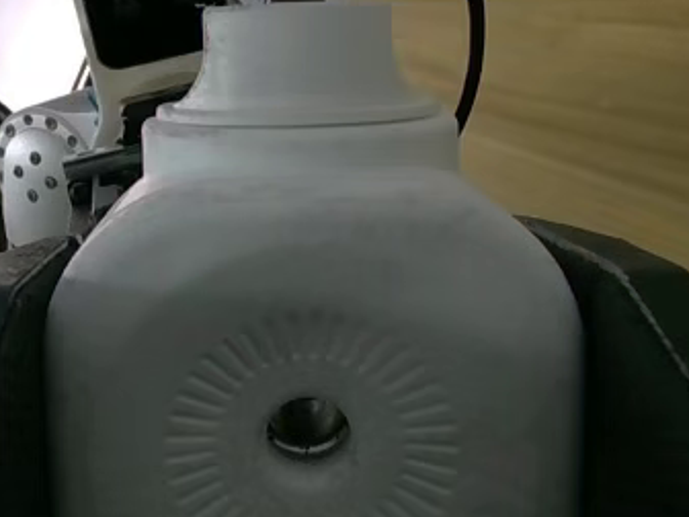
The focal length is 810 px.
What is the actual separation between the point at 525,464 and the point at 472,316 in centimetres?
1.6

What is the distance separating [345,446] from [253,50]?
0.042 meters

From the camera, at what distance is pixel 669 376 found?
0.232ft

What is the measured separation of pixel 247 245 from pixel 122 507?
30 millimetres

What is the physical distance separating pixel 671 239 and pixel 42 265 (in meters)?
0.323

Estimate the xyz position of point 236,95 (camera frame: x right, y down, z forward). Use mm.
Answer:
(-11, -17, 83)

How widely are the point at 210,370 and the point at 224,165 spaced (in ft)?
0.069

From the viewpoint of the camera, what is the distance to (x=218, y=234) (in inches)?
3.05

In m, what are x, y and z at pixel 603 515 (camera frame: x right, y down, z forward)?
(0.025, 0.025, 0.084)

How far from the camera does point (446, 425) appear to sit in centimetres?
8.3

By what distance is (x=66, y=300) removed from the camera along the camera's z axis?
0.079 meters

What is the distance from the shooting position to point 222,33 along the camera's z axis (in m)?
0.082

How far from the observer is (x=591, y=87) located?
1.379 feet

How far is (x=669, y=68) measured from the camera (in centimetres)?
38.3

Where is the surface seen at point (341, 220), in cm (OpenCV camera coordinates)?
(0.0, -0.4, 7.8)

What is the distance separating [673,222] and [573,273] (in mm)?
294

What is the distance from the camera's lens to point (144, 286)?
77 mm

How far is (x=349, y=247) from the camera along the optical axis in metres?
0.078
